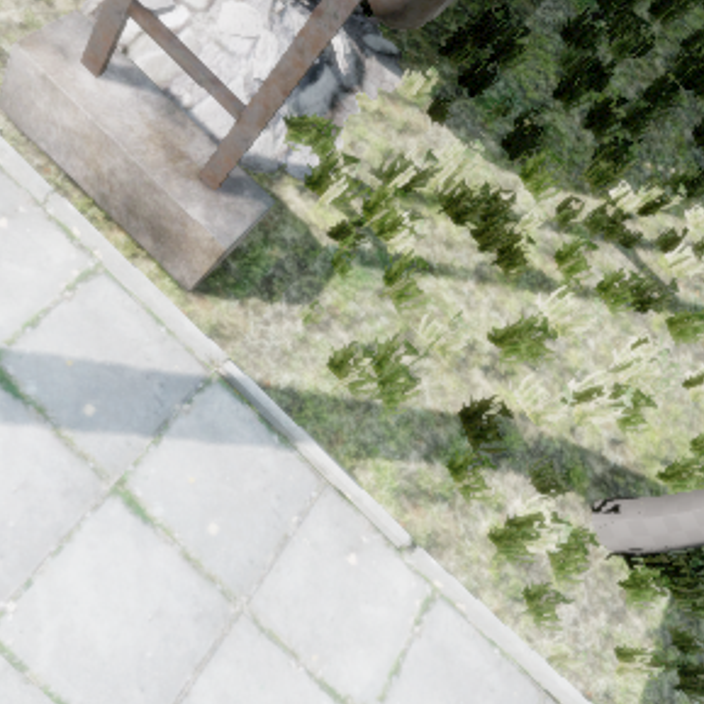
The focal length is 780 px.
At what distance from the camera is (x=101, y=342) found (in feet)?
14.9

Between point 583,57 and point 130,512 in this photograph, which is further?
point 583,57

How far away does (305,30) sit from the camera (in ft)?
12.2

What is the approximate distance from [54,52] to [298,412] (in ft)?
8.95

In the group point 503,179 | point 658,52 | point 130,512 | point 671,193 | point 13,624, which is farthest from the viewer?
point 658,52

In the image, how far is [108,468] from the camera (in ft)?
14.1

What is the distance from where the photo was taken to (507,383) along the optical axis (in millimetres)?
6387

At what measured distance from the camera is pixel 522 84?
826 cm

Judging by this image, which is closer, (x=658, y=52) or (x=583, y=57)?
(x=583, y=57)

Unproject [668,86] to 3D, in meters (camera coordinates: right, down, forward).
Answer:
(3.50, -3.04, 9.42)

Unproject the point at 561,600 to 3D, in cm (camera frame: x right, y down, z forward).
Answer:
(129, 159, 537)

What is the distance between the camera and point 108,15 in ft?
13.7

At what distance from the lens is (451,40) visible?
24.7 feet

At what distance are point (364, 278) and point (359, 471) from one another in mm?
1516

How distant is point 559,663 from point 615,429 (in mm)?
2101

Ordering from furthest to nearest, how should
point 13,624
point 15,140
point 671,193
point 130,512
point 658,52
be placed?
point 658,52
point 671,193
point 15,140
point 130,512
point 13,624

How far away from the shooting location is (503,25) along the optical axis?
784 cm

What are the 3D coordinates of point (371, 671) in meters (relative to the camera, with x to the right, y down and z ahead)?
(0.08, 1.88, 4.77)

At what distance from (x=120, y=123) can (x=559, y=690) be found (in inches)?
179

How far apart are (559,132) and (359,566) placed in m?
5.25

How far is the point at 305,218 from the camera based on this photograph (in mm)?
5873

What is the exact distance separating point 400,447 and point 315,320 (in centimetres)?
105

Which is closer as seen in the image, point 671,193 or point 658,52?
point 671,193
